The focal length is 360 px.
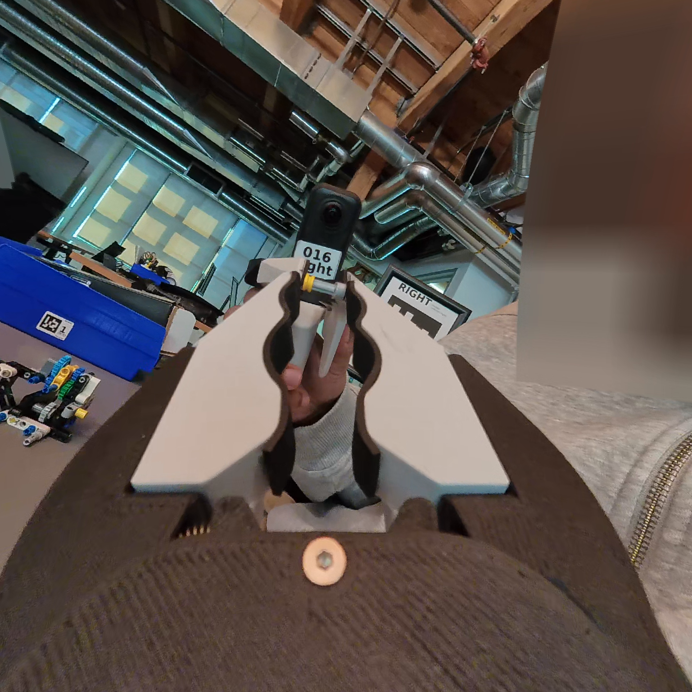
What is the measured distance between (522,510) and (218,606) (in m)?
0.049

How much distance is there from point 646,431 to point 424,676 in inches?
7.53

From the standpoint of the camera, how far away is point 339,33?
9.635 feet

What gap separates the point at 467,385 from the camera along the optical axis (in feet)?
0.285

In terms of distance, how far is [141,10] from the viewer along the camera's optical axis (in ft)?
10.857

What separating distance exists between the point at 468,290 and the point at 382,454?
3617 mm

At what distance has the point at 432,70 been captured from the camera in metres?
2.856

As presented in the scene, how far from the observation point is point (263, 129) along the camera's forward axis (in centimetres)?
432.9

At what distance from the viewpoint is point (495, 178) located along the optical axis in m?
2.697

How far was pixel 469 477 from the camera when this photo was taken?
0.225 ft

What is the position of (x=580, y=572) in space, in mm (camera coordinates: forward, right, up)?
(58, 34, -32)

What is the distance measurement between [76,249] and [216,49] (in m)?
2.628

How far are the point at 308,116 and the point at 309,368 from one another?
3.395m

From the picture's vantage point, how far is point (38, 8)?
3.623 m

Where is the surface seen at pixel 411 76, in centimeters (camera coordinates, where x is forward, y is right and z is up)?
(297.6, 56.1, 235.7)

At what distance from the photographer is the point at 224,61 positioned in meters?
3.505

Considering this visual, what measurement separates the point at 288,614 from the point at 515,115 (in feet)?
8.510

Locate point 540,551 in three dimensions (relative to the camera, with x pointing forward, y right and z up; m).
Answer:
(0.060, 0.029, -0.031)
